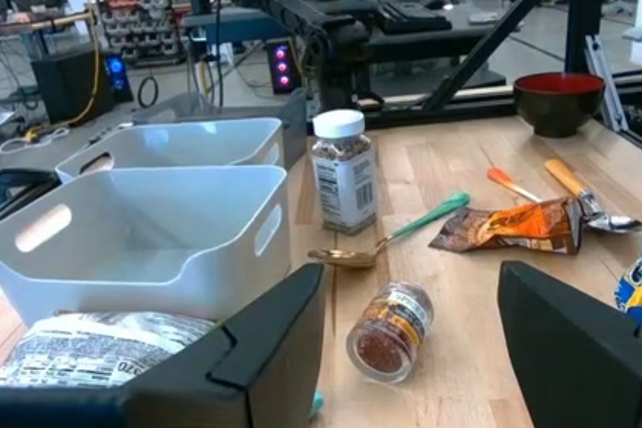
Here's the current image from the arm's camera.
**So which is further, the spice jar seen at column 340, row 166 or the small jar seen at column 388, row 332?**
the spice jar

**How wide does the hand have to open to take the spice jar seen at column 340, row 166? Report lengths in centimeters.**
approx. 5.4 cm

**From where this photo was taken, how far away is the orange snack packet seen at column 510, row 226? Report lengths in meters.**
approx. 0.410 m

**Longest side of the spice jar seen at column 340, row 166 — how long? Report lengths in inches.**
approx. 4.4 in

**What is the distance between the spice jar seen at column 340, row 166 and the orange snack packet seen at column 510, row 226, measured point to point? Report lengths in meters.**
approx. 0.151 m

